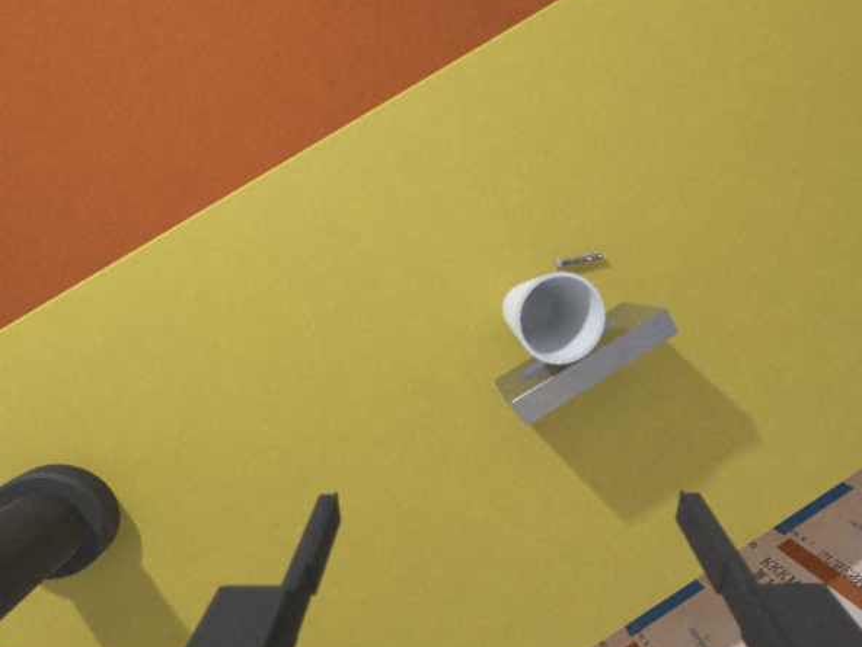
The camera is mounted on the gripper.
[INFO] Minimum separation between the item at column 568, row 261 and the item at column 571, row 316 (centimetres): 1.9 cm
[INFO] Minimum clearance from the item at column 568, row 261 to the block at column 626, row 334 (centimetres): 4.6 cm
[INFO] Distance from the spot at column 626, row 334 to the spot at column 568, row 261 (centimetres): 8.9 cm
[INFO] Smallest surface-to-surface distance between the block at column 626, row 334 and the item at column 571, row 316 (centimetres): 0.9 cm
